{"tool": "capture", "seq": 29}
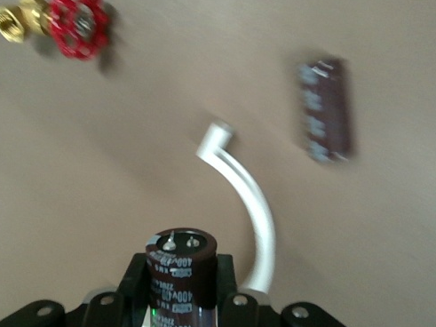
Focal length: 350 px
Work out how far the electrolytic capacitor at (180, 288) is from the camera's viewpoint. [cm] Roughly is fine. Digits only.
13
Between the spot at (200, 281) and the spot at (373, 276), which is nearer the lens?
spot at (200, 281)
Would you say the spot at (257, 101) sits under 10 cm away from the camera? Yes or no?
no
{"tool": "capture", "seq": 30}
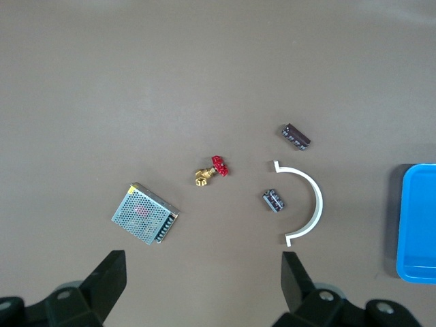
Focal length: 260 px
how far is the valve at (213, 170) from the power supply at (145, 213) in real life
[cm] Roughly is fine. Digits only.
19
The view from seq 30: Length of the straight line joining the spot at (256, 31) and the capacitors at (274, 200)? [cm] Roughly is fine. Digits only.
38
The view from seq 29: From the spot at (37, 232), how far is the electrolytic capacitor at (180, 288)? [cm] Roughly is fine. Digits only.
23
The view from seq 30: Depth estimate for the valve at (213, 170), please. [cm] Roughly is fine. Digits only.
59
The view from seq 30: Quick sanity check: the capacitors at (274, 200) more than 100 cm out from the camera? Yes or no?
no
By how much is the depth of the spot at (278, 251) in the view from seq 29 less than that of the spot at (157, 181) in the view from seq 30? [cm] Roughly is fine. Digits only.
37
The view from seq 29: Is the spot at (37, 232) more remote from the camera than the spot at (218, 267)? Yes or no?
yes
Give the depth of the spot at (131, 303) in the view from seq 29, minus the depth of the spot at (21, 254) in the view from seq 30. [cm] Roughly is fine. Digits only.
-56
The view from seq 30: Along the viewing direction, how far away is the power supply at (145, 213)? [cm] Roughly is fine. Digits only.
62
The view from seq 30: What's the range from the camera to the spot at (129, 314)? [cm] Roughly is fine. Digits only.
68
